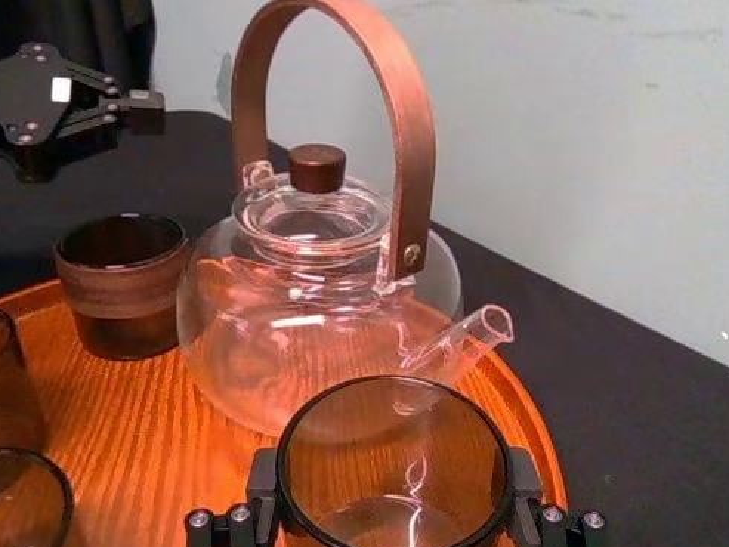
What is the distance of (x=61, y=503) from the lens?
178 millimetres

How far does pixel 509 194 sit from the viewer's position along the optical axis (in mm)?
450

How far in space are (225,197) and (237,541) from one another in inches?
17.23

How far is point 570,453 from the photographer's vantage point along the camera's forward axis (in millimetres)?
274

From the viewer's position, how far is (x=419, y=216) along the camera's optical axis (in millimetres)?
231

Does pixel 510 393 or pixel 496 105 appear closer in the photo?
pixel 510 393

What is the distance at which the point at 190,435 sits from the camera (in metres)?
0.275

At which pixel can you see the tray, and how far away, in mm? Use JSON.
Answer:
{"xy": [154, 402], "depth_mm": 293}

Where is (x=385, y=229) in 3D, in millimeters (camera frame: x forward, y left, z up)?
(261, -9, 19)

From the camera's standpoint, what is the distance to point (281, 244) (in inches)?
9.92

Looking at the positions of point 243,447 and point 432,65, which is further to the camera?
point 432,65

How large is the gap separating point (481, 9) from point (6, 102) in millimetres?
315

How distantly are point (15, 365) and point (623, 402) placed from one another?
293 millimetres

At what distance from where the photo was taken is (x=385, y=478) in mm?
198

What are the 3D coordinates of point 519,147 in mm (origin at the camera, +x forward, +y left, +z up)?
(431, -115, 93)

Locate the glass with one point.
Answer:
(394,481)

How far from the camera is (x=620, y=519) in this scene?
0.790 feet

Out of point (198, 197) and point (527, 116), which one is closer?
point (527, 116)

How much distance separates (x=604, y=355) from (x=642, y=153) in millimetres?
128
